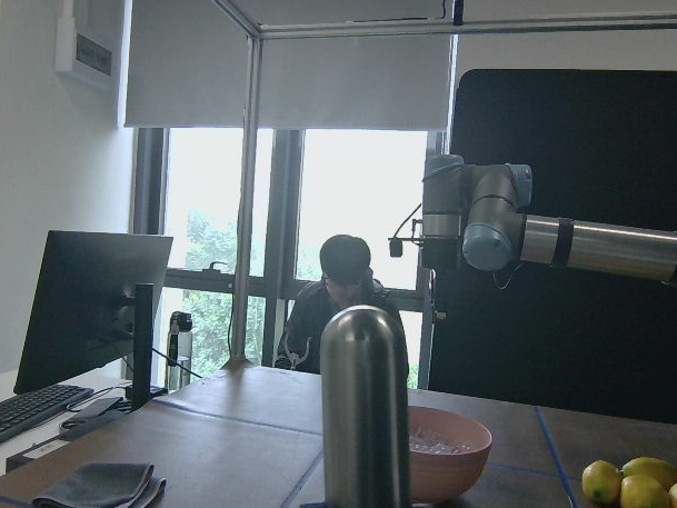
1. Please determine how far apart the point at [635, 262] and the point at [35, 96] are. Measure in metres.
2.50 m
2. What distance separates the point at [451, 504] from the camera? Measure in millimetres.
745 mm
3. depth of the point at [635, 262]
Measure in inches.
31 in
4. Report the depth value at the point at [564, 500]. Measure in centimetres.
78 cm
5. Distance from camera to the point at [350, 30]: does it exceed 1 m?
yes
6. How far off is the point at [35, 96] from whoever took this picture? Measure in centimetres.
233 cm
